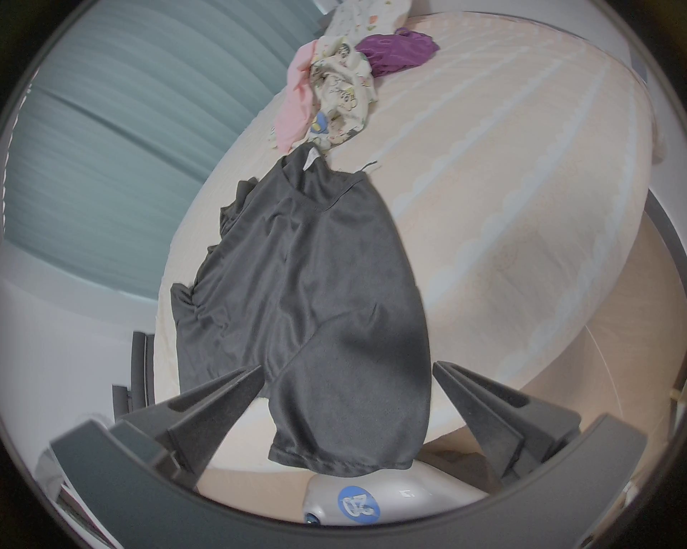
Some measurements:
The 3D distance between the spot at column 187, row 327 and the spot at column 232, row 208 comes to 31 centimeters.
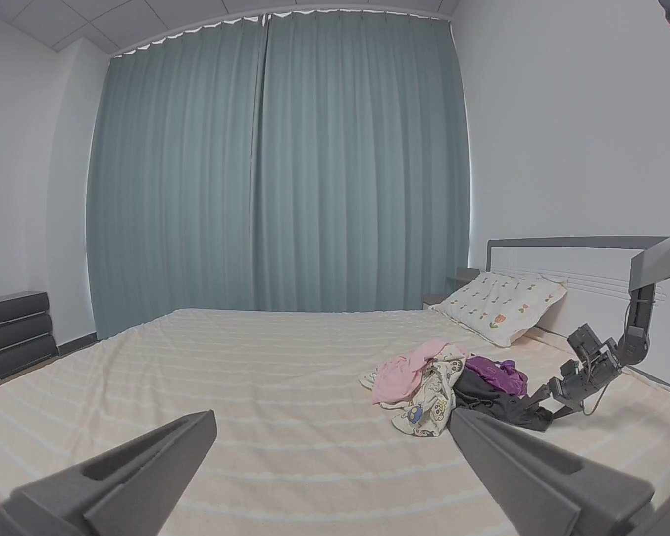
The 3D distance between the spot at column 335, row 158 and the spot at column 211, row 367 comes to 161 centimeters.
